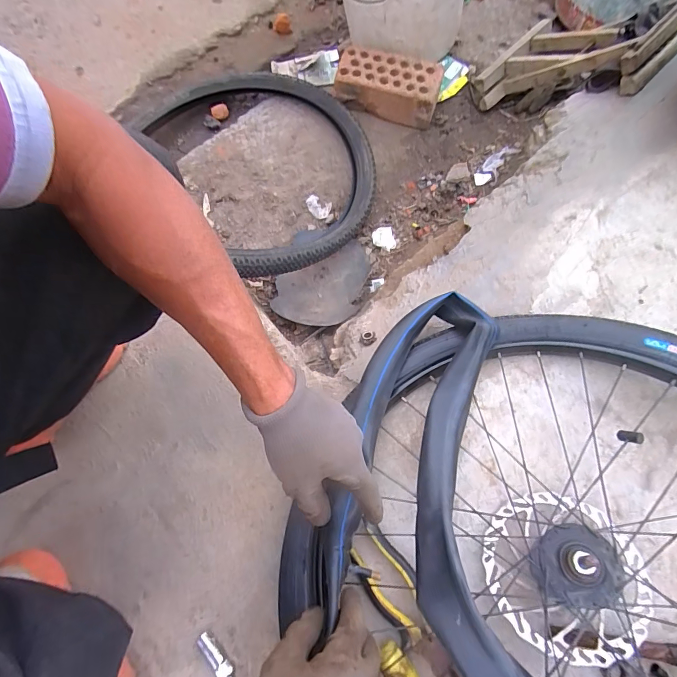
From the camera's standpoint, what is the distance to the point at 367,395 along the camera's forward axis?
0.474 m

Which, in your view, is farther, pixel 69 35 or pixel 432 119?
pixel 69 35

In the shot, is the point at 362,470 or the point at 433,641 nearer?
the point at 362,470

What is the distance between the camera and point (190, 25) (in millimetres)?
981

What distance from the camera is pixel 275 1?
103.4cm

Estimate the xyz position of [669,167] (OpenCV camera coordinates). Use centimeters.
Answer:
(49.8, -25.7, 57.7)

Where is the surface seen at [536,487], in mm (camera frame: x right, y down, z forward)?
(231, 174, 448)

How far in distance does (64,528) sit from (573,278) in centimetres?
78.4

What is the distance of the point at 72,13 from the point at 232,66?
43.6cm

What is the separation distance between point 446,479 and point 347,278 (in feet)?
1.571

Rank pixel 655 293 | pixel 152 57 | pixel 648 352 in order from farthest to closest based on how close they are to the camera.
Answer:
pixel 152 57, pixel 655 293, pixel 648 352

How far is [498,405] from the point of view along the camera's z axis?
49.8 centimetres

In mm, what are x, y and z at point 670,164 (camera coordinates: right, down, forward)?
(502, -262, 579)

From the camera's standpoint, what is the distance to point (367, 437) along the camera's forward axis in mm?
449

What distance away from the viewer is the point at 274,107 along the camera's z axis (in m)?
0.928

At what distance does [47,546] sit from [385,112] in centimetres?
101.3

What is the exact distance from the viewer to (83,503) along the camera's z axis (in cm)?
52.8

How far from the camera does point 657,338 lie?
45.2 centimetres

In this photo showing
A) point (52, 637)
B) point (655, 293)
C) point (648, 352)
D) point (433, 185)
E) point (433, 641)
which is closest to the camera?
point (52, 637)

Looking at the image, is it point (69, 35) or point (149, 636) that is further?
point (69, 35)

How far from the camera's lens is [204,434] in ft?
1.789

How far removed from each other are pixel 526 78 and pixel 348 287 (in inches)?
24.05

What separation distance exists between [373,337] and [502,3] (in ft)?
3.300
